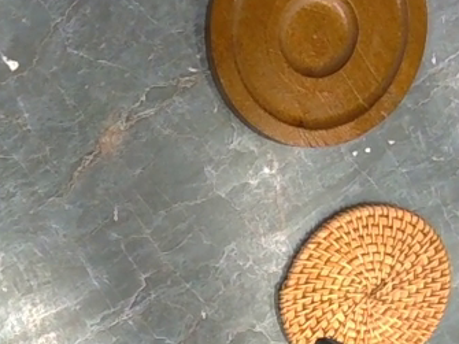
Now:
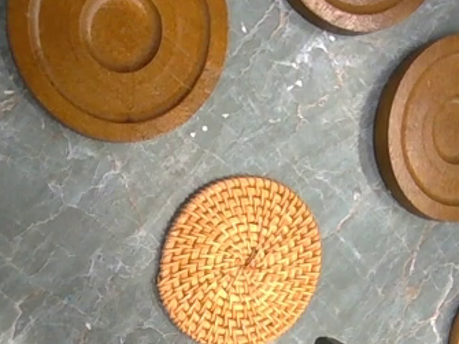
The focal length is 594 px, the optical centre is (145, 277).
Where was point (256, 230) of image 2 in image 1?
[391, 263]
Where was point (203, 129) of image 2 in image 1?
[366, 150]
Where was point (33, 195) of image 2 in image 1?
[188, 175]
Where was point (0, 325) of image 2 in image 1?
[122, 292]
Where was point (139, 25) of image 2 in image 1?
[334, 33]
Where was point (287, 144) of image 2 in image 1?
[443, 185]
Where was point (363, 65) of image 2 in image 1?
out of view
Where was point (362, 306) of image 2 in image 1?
out of view
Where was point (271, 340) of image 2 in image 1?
out of view
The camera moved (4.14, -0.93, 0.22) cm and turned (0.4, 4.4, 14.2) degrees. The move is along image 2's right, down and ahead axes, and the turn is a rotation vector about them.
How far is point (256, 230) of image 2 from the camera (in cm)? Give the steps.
Match in image 1: (391, 263)
Lens distortion: small
Without the rotation = (391, 263) rotated by (-0.4, -4.4, -14.2) degrees = (329, 215)
Disparity in x = 329 - 256 = 73 px
Pixels from centre = 329 - 145 = 184 px
Depth = (focal length × move right - pixels from centre × move ahead) / disparity = (594 × 4.14 - 184 × 0.22) / 73 = (2459.16 - 40.48) / 73 = 2418.68 / 73 = 33.1 cm
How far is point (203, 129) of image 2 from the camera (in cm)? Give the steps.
Match in image 1: (366, 150)
Lens distortion: small
Without the rotation = (366, 150) rotated by (-0.4, -4.4, -14.2) degrees = (279, 114)
Disparity in x = 279 - 203 = 76 px
Pixels from centre = 279 - 145 = 134 px
Depth = (focal length × move right - pixels from centre × move ahead) / disparity = (594 × 4.14 - 134 × 0.22) / 76 = (2459.16 - 29.48) / 76 = 2429.68 / 76 = 32.0 cm
